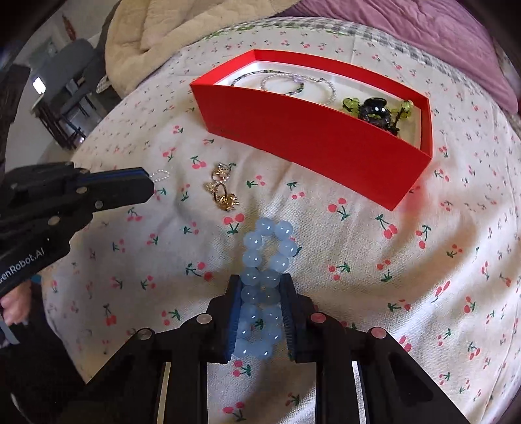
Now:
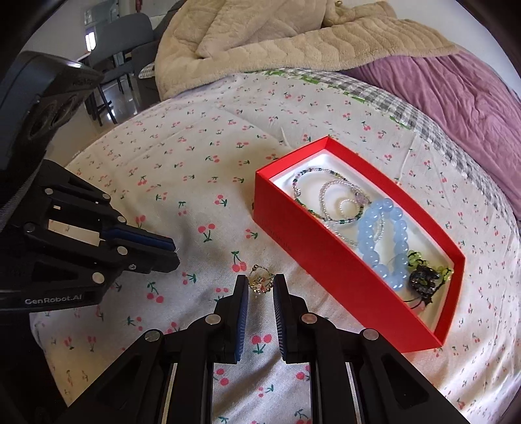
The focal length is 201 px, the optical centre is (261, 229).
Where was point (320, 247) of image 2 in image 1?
[255, 110]
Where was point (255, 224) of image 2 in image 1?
[210, 133]
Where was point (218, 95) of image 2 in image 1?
[169, 71]
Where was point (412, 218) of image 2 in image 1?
[353, 80]
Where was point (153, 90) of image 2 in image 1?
[113, 98]
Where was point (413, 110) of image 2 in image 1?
[354, 25]
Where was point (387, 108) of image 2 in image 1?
[323, 27]
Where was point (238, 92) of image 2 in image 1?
[185, 62]
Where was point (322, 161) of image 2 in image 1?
[254, 68]
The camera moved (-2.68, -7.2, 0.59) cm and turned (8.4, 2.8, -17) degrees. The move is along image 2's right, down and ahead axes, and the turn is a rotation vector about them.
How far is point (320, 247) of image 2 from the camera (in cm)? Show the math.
Same point in image 1: (255, 110)
Lens distortion: too large to triangulate
Depth by eye ~ 12.3 cm
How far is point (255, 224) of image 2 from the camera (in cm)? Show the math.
Same point in image 1: (210, 133)
Lens distortion: too large to triangulate
Depth by eye ~ 17.7 cm
